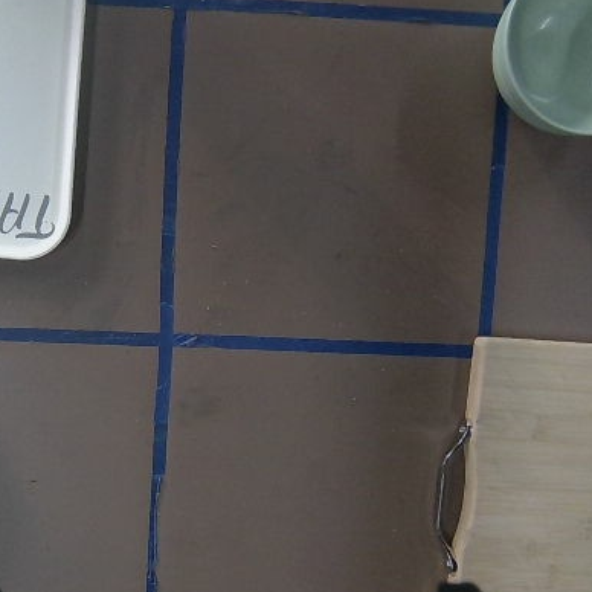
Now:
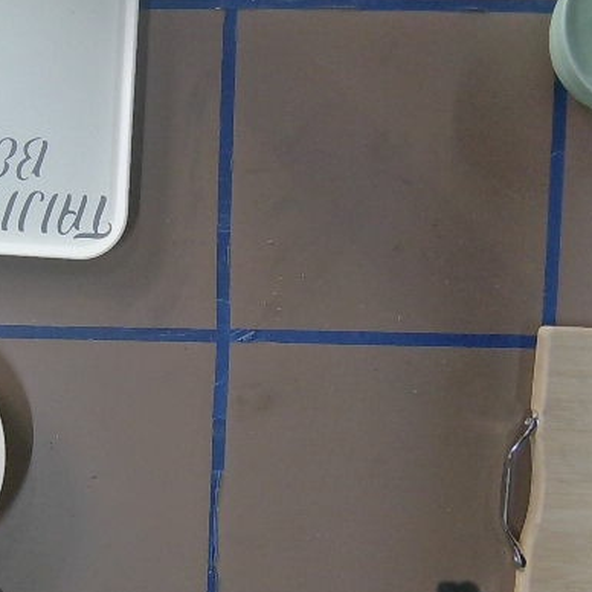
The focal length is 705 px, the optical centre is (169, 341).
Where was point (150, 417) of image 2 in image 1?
[91, 421]
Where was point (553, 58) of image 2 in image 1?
[495, 73]
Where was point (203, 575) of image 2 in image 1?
[142, 579]
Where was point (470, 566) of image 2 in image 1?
[404, 571]
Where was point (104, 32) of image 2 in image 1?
[50, 28]
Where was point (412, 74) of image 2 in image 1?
[359, 83]
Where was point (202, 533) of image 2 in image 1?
[141, 537]
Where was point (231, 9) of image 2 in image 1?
[180, 9]
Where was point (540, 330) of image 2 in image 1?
[476, 340]
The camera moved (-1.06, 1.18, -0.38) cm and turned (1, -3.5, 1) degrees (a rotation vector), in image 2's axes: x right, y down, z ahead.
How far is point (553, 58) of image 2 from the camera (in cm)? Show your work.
In image 1: (495, 73)
Lens distortion: small
Without the rotation = (495, 73) rotated by (-1, 3.5, -1) degrees = (542, 73)
Parallax in y = 73 - 58 = 15 px
Pixels from centre = 73 - 341 = -268 px
Depth = (focal length · move down - pixels from centre · move ahead) / parallax = (705 · 1.18 - (-268) · (-0.38)) / 15 = (831.9 - 101.84) / 15 = 730.06 / 15 = 48.7 cm
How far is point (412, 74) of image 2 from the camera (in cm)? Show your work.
In image 1: (359, 83)
Lens distortion: small
Without the rotation = (359, 83) rotated by (-1, 3.5, -1) degrees = (400, 89)
Parallax in y = 89 - 74 = 15 px
Pixels from centre = 89 - 341 = -252 px
Depth = (focal length · move down - pixels from centre · move ahead) / parallax = (705 · 1.18 - (-252) · (-0.38)) / 15 = (831.9 - 95.76) / 15 = 736.14 / 15 = 49.1 cm
